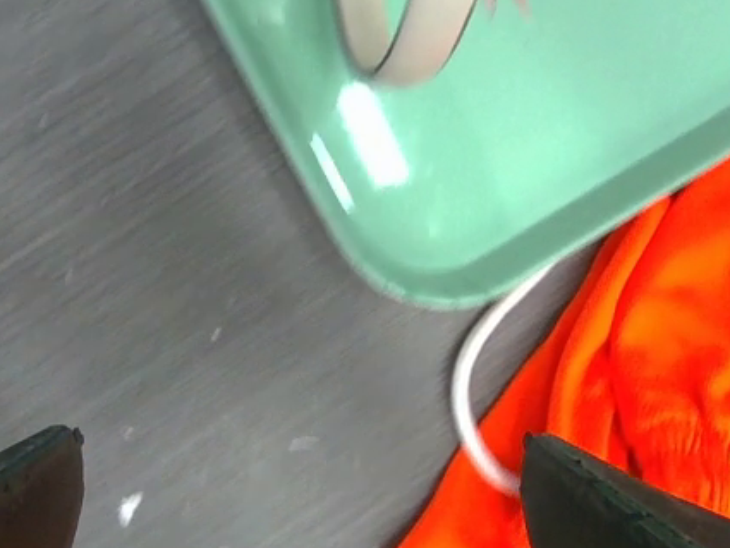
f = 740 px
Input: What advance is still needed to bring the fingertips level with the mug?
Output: 8.6 cm
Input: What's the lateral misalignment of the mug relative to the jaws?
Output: right by 2.4 cm
